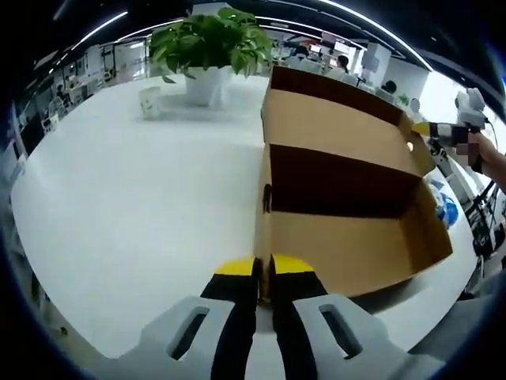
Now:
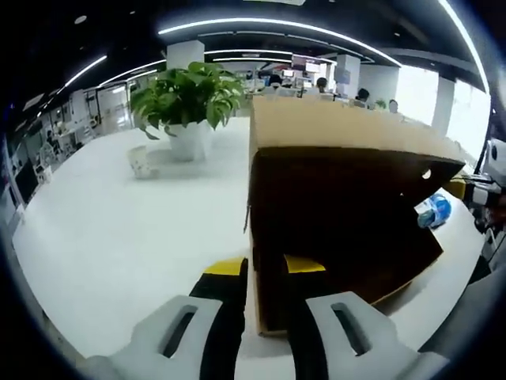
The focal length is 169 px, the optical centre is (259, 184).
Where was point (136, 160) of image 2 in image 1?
[147, 99]
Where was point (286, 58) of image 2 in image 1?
[316, 34]
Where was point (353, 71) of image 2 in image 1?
[381, 61]
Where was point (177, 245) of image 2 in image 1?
[176, 184]
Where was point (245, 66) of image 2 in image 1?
[272, 34]
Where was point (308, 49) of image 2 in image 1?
[340, 30]
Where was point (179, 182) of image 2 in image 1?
[190, 124]
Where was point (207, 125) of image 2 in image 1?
[228, 71]
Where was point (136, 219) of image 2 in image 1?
[137, 156]
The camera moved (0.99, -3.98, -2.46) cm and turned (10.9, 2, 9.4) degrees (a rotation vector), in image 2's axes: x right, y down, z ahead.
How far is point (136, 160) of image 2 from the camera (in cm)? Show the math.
Match in image 1: (147, 99)
Lens distortion: too large to triangulate
Estimated depth ~ 38.5 cm
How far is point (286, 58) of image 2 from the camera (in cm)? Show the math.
Match in image 1: (316, 34)
Lens distortion: too large to triangulate
Estimated depth ~ 485.3 cm
